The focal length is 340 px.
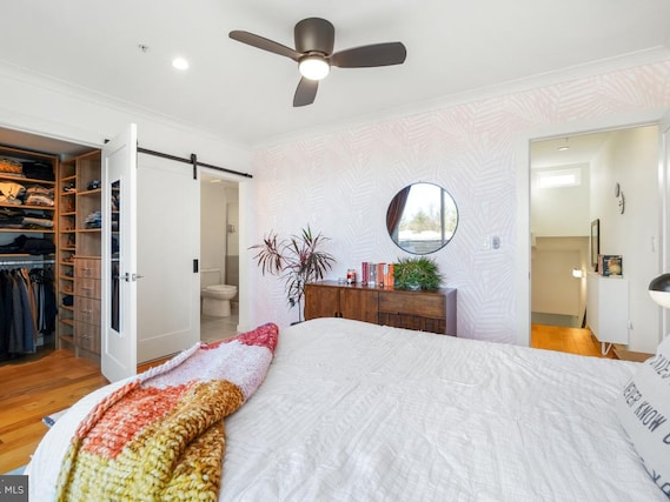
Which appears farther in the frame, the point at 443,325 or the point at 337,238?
the point at 337,238

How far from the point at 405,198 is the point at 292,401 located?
8.71 ft

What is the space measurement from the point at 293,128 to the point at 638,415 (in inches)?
146

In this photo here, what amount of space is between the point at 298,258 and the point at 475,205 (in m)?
1.97

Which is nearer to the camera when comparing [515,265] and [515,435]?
[515,435]

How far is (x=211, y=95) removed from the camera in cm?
299

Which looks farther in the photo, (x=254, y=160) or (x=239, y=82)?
(x=254, y=160)

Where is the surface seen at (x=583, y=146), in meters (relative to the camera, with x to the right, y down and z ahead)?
(3.22, -1.36, 4.56)

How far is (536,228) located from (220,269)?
17.9 ft

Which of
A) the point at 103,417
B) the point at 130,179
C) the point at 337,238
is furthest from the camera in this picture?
the point at 337,238

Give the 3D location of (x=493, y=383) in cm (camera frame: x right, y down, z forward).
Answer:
(56, 47, 124)

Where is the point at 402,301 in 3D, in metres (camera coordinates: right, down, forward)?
(0.57, 0.43, 2.94)

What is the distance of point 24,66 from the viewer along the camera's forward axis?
2.42 meters

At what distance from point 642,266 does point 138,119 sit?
4.96 metres

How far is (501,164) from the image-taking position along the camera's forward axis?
116 inches

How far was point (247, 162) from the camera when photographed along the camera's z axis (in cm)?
440

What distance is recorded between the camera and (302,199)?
158 inches

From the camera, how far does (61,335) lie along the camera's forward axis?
373 centimetres

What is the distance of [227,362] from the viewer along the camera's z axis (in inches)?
48.2

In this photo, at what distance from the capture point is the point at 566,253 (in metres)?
5.79

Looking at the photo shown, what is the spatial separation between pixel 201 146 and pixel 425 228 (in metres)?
2.63

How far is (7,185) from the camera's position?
3.35 metres

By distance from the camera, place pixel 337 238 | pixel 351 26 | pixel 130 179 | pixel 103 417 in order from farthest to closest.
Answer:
pixel 337 238 > pixel 130 179 > pixel 351 26 > pixel 103 417
